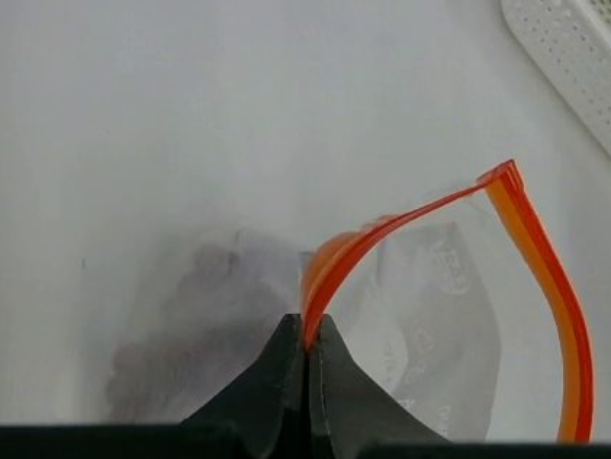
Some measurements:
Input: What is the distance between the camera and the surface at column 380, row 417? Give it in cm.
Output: It's 8.2 cm away.
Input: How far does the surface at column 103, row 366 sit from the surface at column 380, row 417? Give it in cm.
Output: They're about 30.1 cm apart.
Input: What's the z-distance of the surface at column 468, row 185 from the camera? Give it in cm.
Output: Looks like 45.9 cm.
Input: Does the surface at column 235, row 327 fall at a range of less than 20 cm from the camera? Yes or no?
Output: no
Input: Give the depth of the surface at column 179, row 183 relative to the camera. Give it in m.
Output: Maybe 0.386 m.
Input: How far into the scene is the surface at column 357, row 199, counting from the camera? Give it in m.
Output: It's 0.425 m away.
